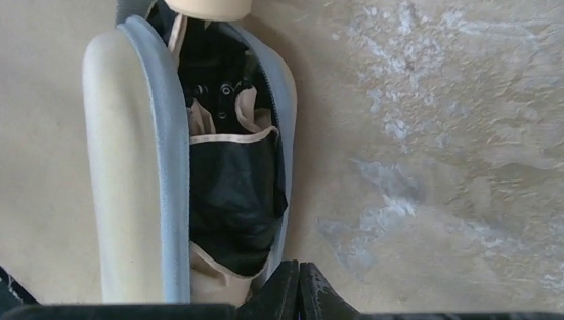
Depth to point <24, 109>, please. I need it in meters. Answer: About 0.313 meters.
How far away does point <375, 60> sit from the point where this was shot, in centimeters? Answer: About 16.0 centimeters.
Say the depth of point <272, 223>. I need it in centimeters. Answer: About 17.0 centimeters.
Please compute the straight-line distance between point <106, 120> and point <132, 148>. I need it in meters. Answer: About 0.013 meters.
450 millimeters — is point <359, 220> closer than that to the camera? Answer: Yes.
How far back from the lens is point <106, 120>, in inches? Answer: About 6.0 inches.
